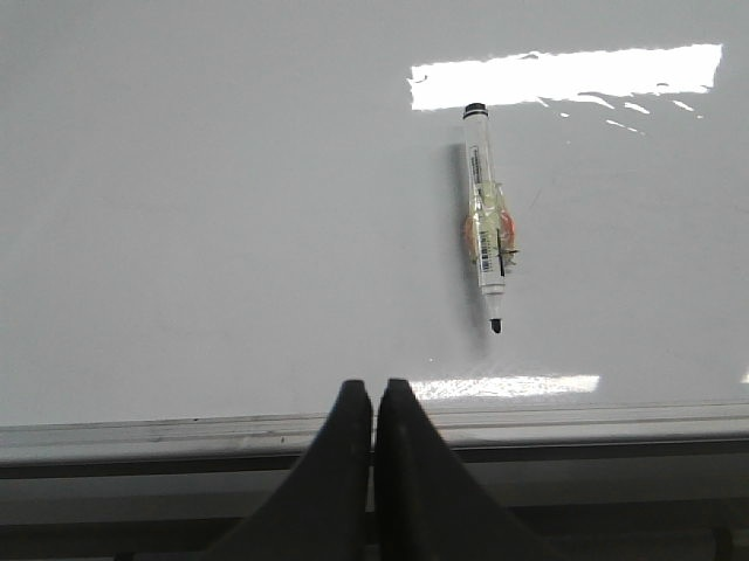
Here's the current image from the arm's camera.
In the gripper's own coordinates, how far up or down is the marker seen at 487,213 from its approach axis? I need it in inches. You'd move 0.8 in down.
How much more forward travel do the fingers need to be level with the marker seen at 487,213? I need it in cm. Something like 21.9 cm.
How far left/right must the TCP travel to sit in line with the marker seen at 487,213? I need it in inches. Something like 2.7 in to the right.
